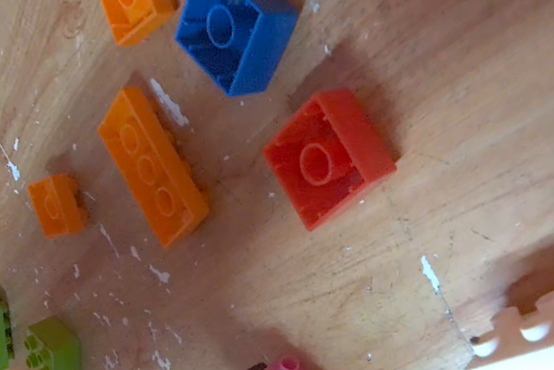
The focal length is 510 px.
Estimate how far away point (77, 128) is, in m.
0.285
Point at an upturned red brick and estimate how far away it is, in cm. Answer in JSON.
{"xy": [331, 156], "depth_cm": 16.6}
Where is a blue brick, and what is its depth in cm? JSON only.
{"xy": [237, 22], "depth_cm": 17.3}
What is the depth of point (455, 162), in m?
0.167
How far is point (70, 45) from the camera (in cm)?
26.6
